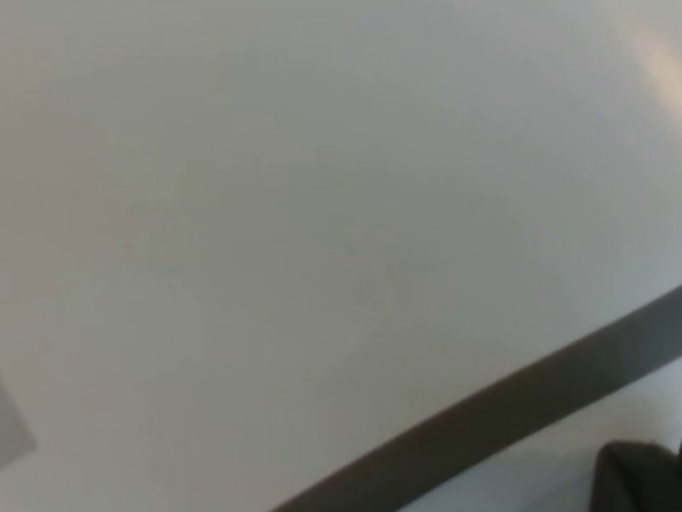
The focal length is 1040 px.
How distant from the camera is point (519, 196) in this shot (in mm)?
119

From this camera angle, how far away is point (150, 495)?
105 millimetres

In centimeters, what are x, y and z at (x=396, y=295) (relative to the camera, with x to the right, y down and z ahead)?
(0.6, 0.4, 11.4)

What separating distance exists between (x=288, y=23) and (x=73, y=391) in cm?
4.4

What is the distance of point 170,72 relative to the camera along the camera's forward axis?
0.351 feet

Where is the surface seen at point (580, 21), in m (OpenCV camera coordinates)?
(0.027, -0.027, 0.122)

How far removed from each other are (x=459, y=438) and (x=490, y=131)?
0.111 feet

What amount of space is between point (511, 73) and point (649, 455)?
4.3 cm

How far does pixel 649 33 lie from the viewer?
0.411 feet

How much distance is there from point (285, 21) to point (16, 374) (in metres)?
0.046

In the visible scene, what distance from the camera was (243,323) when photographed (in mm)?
108

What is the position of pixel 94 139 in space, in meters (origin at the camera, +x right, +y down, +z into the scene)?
(-0.025, -0.012, 0.104)

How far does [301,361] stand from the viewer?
110 millimetres

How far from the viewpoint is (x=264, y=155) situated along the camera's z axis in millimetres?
110

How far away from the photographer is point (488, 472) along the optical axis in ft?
0.380

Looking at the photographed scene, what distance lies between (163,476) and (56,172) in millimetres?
33

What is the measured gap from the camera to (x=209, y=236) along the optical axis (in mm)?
107
